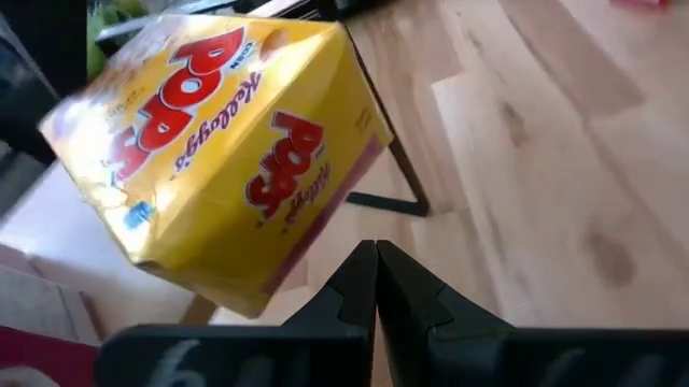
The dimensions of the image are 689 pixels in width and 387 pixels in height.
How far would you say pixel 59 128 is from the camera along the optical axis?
13.4 centimetres

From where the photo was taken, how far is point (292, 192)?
83mm

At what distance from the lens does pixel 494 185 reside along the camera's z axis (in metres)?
0.25

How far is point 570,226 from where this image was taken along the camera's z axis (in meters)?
0.21

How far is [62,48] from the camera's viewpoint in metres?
0.15

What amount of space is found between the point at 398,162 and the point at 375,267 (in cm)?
13.6

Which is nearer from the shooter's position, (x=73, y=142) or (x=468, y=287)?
(x=73, y=142)

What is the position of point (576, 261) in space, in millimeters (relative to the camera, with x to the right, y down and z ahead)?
(135, 39, 203)

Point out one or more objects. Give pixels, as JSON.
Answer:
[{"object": "box", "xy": [215, 151]}]

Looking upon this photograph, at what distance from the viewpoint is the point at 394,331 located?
0.263 ft

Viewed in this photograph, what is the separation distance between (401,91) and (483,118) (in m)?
0.09

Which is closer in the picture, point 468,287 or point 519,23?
point 468,287

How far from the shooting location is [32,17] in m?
0.14

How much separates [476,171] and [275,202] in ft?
0.71

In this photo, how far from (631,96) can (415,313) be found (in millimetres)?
276

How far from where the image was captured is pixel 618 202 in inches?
8.28

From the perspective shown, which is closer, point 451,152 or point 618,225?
point 618,225

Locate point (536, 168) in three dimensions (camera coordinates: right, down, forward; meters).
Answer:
(0.134, -0.020, 0.245)
